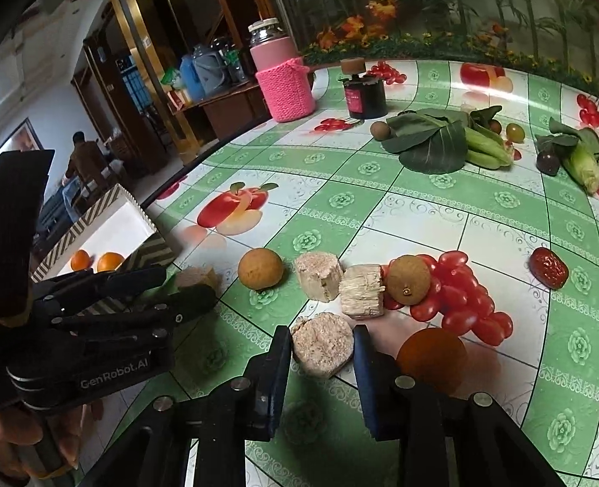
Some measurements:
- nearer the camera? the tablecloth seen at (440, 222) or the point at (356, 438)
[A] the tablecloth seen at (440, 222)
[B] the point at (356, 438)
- [B]
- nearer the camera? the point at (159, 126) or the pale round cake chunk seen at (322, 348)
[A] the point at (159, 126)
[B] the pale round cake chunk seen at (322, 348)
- [B]
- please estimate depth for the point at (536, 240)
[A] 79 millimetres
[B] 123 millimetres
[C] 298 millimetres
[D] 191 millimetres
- [B]
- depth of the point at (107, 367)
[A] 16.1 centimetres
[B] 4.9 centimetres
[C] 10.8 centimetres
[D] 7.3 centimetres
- [D]
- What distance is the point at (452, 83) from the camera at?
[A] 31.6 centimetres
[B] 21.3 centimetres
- [A]
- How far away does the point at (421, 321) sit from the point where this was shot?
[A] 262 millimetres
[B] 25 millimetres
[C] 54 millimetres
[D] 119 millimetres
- [D]
